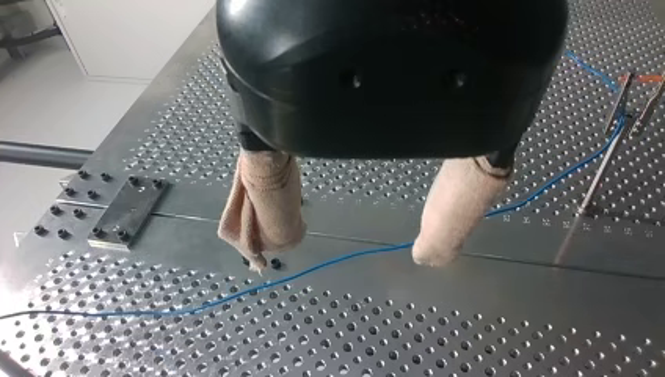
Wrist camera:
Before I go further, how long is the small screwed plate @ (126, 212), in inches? I'd put the small screwed plate @ (126, 212) at 3.9 in.
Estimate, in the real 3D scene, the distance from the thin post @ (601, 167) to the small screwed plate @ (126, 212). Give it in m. approx 0.500 m
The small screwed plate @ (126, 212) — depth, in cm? Close to 53.5 cm.
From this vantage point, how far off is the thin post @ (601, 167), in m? I'd say 0.466 m.
